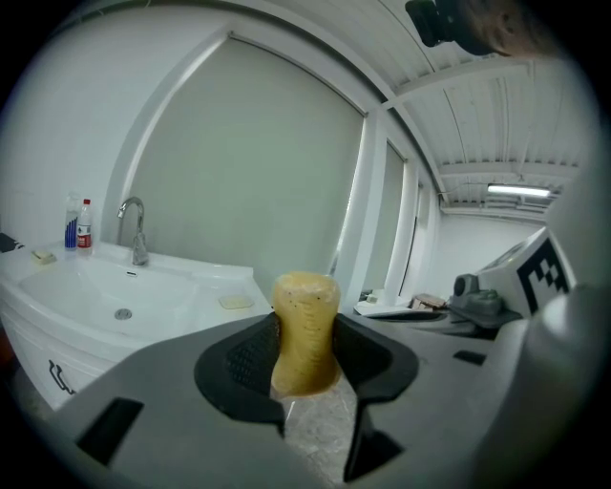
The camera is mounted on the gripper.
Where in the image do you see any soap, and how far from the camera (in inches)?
(305,331), 3.3in
